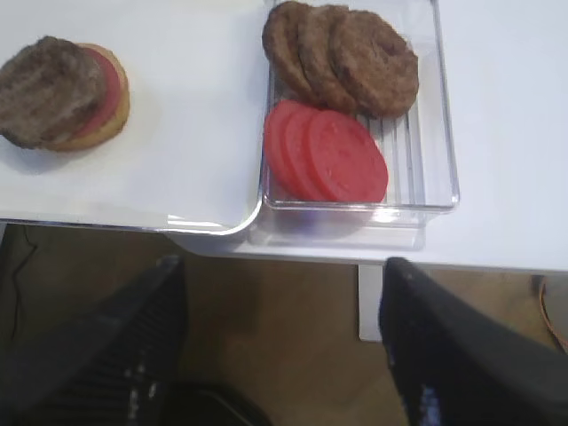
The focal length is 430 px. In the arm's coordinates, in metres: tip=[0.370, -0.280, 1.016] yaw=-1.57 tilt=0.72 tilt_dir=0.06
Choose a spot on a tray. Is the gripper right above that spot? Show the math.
Tray: at (414, 142)
Where the gripper would land: (304, 345)
Offset right in the picture ≈ 0.098 m
Offset up in the picture ≈ 0.149 m
Picture right, in the arm's axes = (cos(yaw), sin(yaw)) = (cos(-1.57), sin(-1.57)) = (0.001, -1.000)
Picture up, in the arm's axes = (-sin(yaw), cos(yaw)) = (1.000, 0.001)
Move = offset right × picture right + offset up × picture up = 0.098 × (0.001, -1.000) + 0.149 × (1.000, 0.001) = (0.149, -0.098) m
New position = tip + move = (0.370, -0.280) + (0.149, -0.098) = (0.519, -0.378) m
Distance to move = √(0.149² + (-0.098)²) = 0.178 m
Lined up (within 0.02 m)? 0.178 ≥ 0.02, so no
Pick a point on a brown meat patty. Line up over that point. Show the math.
Brown meat patty: at (374, 62)
Where the gripper would land: (304, 345)
Offset right in the picture ≈ 0.061 m
Offset up in the picture ≈ 0.194 m
Picture right, in the arm's axes = (cos(yaw), sin(yaw)) = (cos(-1.57), sin(-1.57)) = (0.001, -1.000)
Picture up, in the arm's axes = (-sin(yaw), cos(yaw)) = (1.000, 0.001)
Move = offset right × picture right + offset up × picture up = 0.061 × (0.001, -1.000) + 0.194 × (1.000, 0.001) = (0.194, -0.061) m
New position = tip + move = (0.370, -0.280) + (0.194, -0.061) = (0.564, -0.341) m
Distance to move = √(0.194² + (-0.061)²) = 0.203 m
Lined up before the move (within 0.02 m)? 0.203 ≥ 0.02, so no
